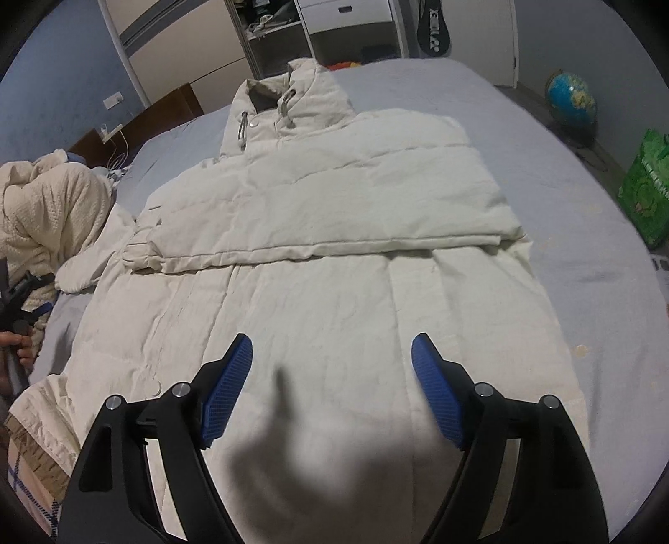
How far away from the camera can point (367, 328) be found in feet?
0.491

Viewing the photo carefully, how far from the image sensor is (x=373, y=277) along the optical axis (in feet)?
0.566

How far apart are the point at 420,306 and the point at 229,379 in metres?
0.113

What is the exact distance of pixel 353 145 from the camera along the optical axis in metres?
0.248

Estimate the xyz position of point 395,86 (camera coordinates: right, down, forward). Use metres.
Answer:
(0.153, -0.452, 0.490)

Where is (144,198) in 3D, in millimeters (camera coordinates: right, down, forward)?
(-477, -196, 515)

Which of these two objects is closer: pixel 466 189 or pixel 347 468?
pixel 347 468

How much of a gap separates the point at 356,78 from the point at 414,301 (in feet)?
2.381

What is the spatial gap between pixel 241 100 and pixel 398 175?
0.372 m

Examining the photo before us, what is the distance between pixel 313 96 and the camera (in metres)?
0.327

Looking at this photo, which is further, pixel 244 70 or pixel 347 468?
pixel 244 70

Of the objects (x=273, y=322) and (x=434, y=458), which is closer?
(x=434, y=458)

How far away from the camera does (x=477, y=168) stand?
0.188m

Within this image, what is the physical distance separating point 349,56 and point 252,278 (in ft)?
6.215

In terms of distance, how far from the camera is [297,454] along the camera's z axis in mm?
109

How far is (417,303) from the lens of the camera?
0.152m

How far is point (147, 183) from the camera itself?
584 millimetres

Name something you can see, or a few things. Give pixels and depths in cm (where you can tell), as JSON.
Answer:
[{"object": "green bag", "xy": [646, 188]}, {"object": "globe", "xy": [571, 101]}, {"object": "grey-blue sheet", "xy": [543, 146]}, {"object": "cream puffer jacket", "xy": [334, 259], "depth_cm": 19.1}]
